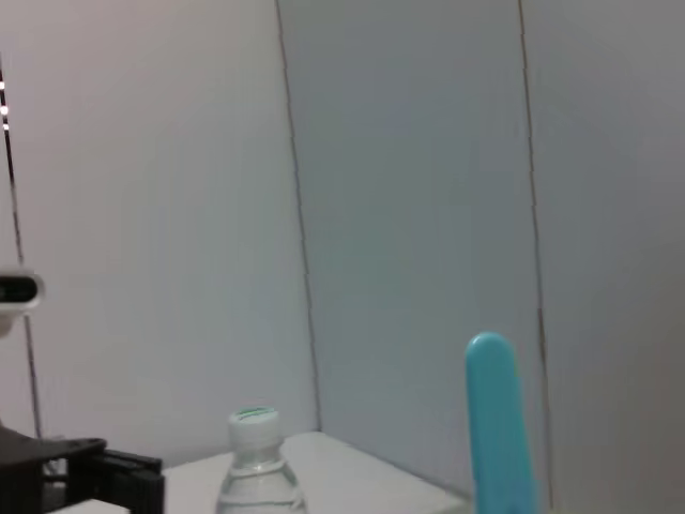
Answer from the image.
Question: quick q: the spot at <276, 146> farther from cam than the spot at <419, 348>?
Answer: Yes.

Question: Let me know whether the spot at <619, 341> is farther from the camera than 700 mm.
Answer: No.

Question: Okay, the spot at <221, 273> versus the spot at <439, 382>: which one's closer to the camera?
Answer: The spot at <439, 382>.

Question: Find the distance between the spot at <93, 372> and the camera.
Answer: 792 mm.

